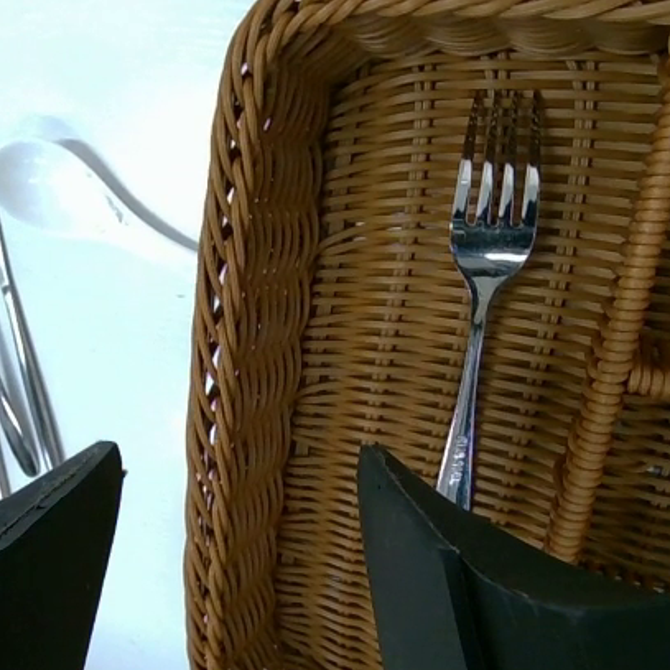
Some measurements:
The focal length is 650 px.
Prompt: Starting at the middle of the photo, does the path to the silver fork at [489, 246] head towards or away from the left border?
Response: away from

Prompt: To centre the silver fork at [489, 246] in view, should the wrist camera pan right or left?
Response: right

